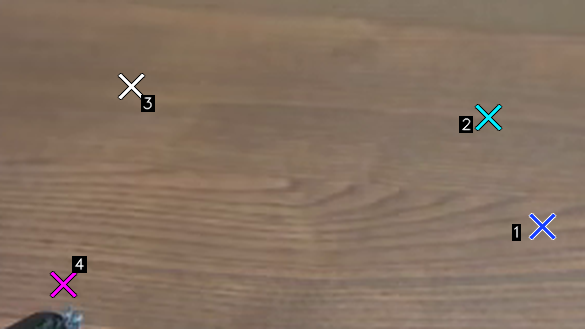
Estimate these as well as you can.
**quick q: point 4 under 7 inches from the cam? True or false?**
false

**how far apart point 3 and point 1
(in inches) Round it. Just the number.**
12

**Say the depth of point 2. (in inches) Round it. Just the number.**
18

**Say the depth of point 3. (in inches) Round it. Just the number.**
20

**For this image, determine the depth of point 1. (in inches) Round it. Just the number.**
14

